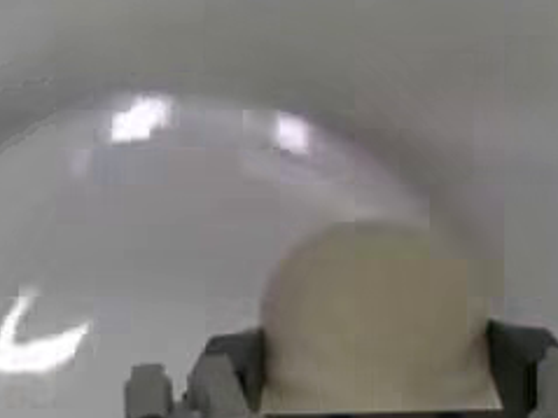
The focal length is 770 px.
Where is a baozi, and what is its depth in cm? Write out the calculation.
Location: (374, 314)
Opposite edges: (263, 318), (487, 314)
Size in the image = √((487 - 263)² + (318 - 314)²) = 224 px
Actual size ≈ 6.8 cm
Distance = focal length · actual size / size in the image = 770 · 6.8 / 224 = 23.4 cm
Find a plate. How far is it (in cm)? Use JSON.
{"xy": [29, 367], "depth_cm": 38.0}
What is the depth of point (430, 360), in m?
0.225
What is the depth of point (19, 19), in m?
0.397
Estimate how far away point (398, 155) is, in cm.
41.5
